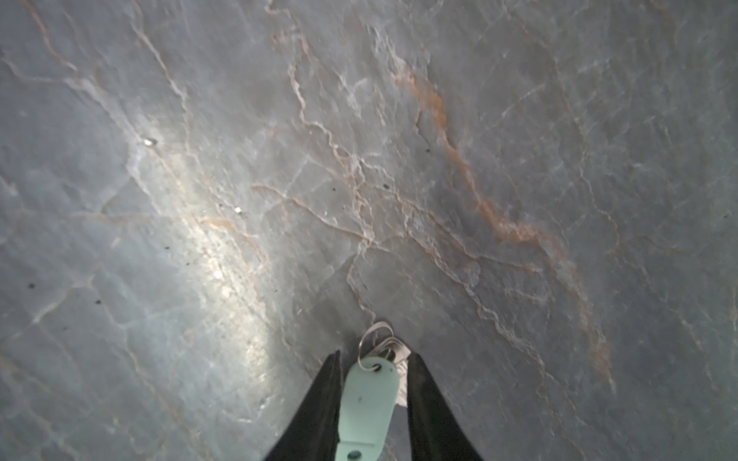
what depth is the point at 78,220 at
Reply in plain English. Close to 84 millimeters.
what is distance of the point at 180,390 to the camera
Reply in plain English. About 96 millimeters from the camera.
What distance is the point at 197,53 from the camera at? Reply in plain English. 84 millimeters or so.
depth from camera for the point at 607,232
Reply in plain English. It's about 119 millimeters away.
